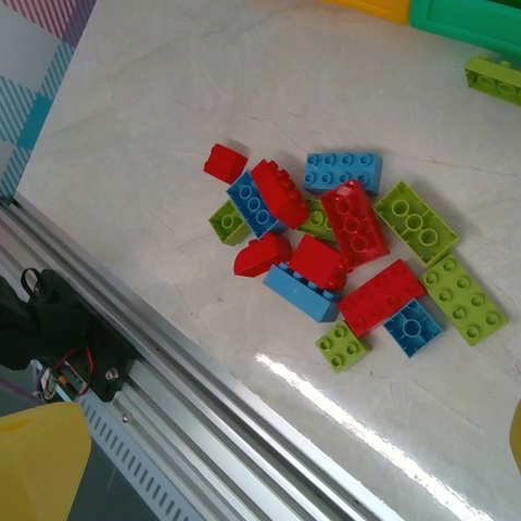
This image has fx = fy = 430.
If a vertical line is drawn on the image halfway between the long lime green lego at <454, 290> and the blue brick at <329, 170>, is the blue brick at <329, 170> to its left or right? left
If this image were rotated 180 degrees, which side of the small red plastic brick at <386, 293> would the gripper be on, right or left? right
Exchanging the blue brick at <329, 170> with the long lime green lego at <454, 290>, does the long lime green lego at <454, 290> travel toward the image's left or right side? left
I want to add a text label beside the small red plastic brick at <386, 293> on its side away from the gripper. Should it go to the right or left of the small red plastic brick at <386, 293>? right
